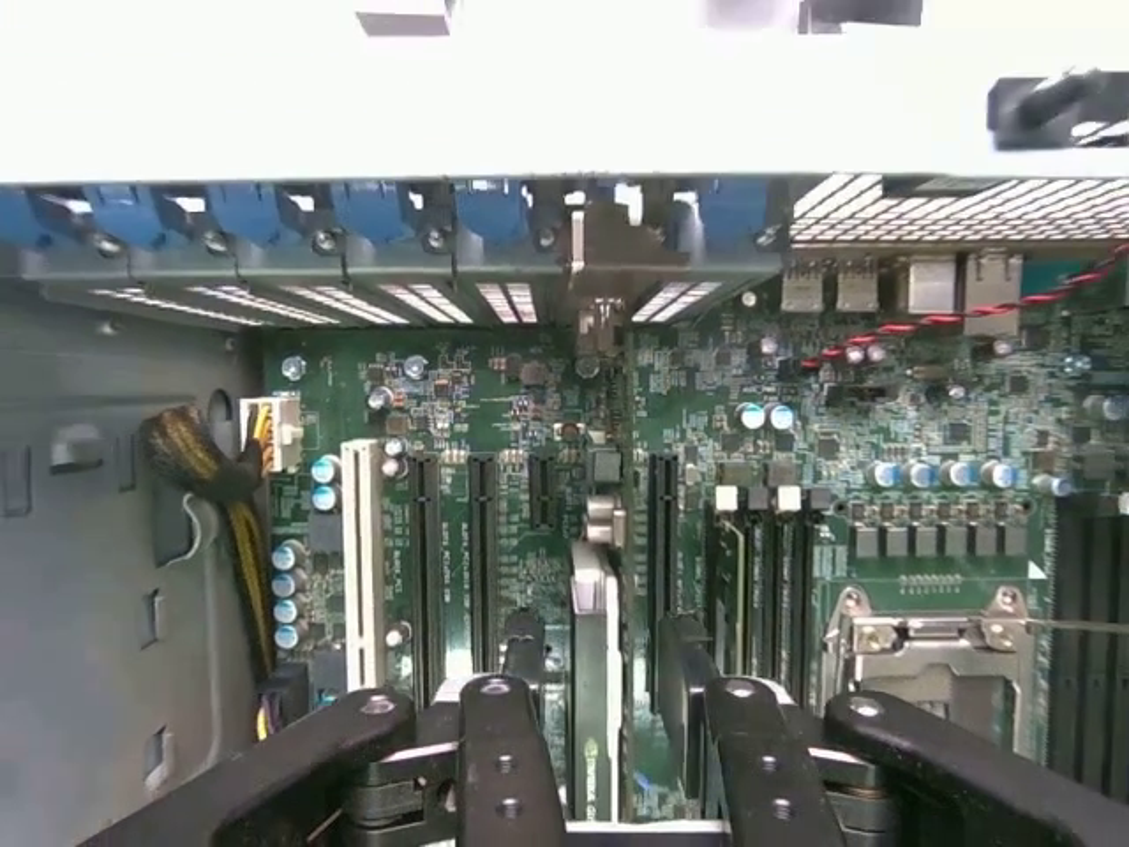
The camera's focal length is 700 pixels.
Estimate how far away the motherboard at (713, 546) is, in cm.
24.3
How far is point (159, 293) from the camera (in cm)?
14.7
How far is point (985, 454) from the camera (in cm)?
24.1
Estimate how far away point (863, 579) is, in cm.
24.2
